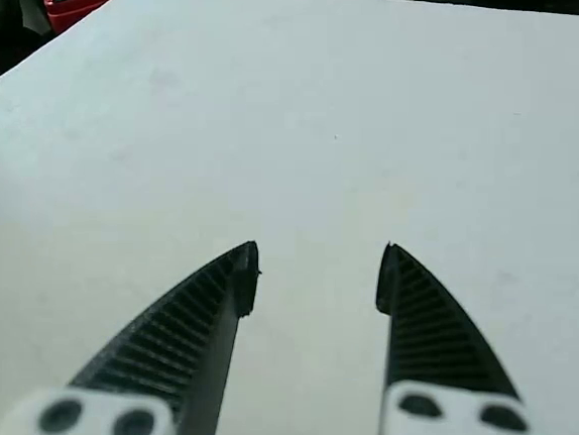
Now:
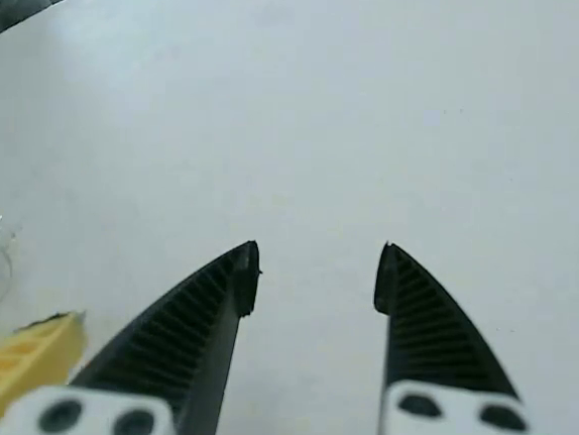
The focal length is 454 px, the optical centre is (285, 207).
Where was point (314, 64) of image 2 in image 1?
[222, 119]
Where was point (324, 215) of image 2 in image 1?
hidden
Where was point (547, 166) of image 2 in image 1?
[438, 175]
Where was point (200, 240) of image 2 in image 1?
[132, 310]
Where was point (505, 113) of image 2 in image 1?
[397, 135]
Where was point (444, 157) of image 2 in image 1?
[348, 185]
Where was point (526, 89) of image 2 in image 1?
[411, 109]
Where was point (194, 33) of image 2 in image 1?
[106, 110]
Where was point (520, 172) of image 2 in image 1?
[416, 185]
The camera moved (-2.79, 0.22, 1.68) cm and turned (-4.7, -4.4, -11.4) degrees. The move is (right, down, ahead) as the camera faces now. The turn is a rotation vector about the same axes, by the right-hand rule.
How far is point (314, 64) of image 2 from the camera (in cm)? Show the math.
Match in image 1: (222, 119)
Lens distortion: small
Without the rotation = (222, 119) rotated by (4.7, 4.4, 11.4) degrees = (279, 73)
Shift in x = 279 - 314 = -35 px
Pixels from centre = 279 - 285 = -6 px
Depth = (focal length * move right - pixels from centre * move ahead) / shift = (454 * (-2.79) - (-6) * 1.68) / (-35) = (-1266.66 - (-10.08)) / (-35) = -1256.58 / (-35) = 35.9 cm
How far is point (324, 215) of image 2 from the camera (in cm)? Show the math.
Match in image 1: hidden, so can't triangulate
Depth ~ 26.4 cm
